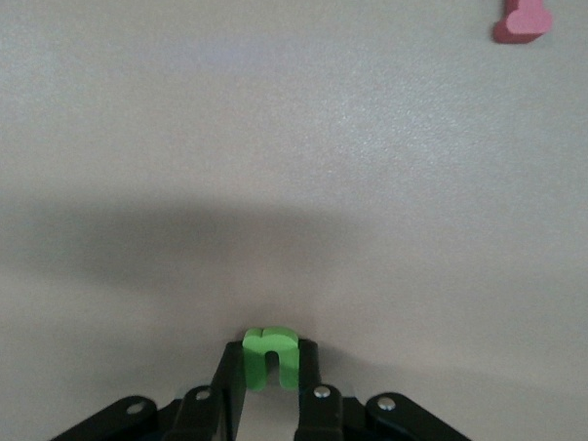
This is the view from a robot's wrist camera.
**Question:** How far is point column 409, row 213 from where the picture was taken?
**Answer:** ~151 millimeters

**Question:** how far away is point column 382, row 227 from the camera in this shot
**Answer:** ~151 millimeters

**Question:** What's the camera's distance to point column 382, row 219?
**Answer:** ~151 millimeters

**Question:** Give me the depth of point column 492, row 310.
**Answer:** ~155 millimeters

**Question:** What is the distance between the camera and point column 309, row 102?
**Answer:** ~146 millimeters

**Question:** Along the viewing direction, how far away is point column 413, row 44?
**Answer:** ~144 millimeters

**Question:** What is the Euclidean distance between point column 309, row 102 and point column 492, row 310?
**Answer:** ~113 millimeters

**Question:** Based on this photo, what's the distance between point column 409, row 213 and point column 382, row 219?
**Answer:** ~11 millimeters

